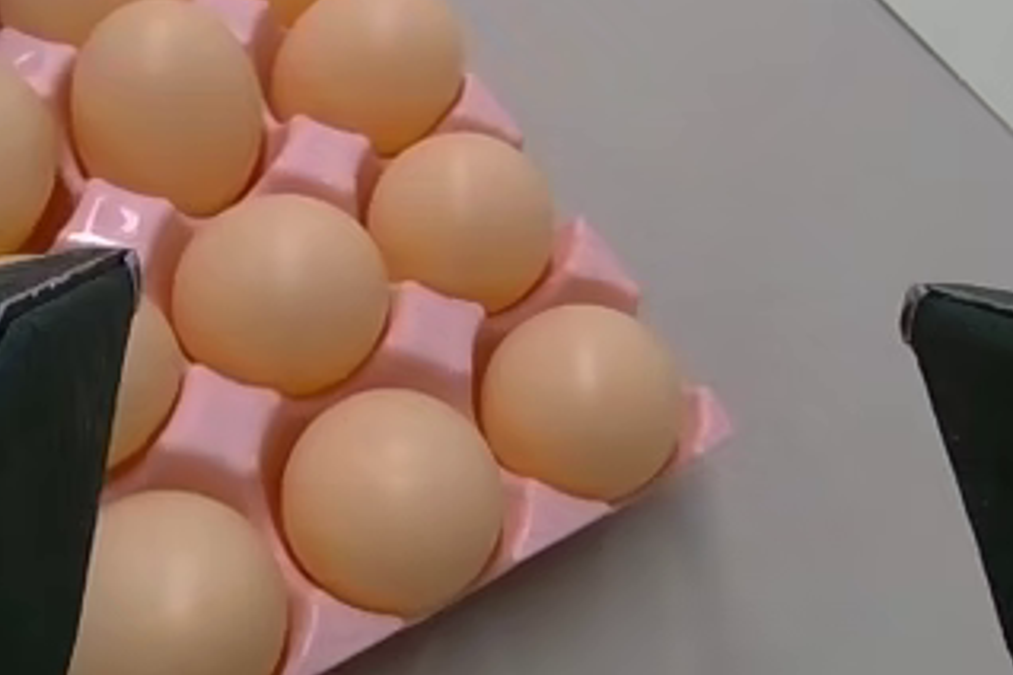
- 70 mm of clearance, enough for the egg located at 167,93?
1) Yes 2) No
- 1) Yes
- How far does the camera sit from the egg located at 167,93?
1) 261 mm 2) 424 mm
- 1) 261 mm
